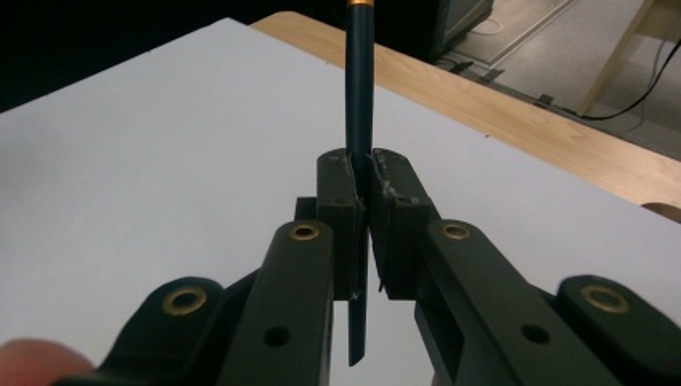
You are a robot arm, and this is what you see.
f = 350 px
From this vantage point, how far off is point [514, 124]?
35.3 centimetres
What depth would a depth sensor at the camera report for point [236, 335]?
5.1 centimetres
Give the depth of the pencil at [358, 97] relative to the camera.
9.4 centimetres
